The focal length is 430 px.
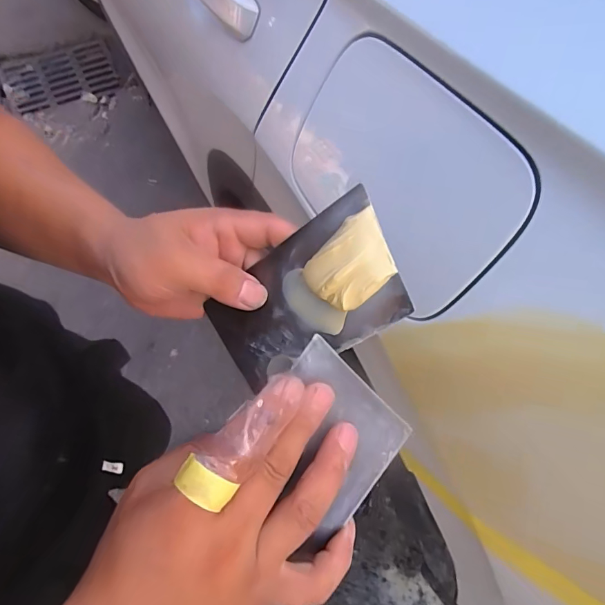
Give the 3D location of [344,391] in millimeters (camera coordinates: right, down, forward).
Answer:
(24, 50, 243)

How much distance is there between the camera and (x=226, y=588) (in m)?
0.19

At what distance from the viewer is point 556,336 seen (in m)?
0.27

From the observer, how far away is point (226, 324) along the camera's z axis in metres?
0.29

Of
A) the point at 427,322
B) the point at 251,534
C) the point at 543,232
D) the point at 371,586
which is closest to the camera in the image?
the point at 251,534

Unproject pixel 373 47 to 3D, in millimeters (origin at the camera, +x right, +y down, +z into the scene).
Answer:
(61, -217, 368)

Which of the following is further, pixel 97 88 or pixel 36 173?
pixel 97 88

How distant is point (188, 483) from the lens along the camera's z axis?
0.19m

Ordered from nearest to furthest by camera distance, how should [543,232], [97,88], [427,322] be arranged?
[543,232] < [427,322] < [97,88]

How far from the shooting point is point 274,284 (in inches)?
10.57

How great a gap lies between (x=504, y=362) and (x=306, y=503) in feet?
0.59

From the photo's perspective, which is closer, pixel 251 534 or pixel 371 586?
pixel 251 534

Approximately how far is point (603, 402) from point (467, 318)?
0.318 ft

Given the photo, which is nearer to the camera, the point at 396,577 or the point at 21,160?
the point at 21,160

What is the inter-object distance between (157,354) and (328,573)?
1.31 meters

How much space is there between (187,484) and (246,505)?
29mm

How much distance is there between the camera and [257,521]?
0.649ft

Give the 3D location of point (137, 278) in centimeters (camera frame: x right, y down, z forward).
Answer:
(-9.6, -1.4, 25.1)

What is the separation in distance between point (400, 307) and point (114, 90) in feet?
8.79

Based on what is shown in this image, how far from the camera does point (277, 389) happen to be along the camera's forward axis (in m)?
0.22

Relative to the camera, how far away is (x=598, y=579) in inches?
11.80

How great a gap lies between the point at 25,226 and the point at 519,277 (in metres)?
0.34

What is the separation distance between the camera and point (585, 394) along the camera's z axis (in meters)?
0.27
